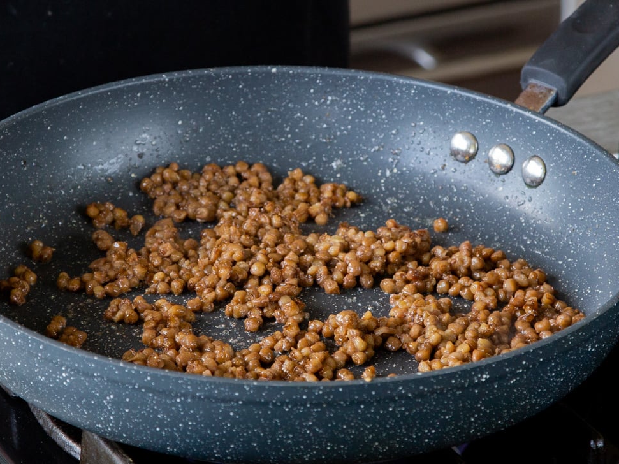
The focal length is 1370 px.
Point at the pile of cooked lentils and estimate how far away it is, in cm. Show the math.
Position in the image: (278, 276)
Edge pixels: (30, 253), (581, 313)
Apparent size = √((581 − 30)² + (313 − 253)²) = 554 px
Real size ≈ 23.1 cm
Distance = focal length × real size ÷ apparent size = 1370 × 23.1 ÷ 554 = 57.1 cm
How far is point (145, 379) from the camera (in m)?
0.429
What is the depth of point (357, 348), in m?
0.524
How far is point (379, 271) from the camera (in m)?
0.581
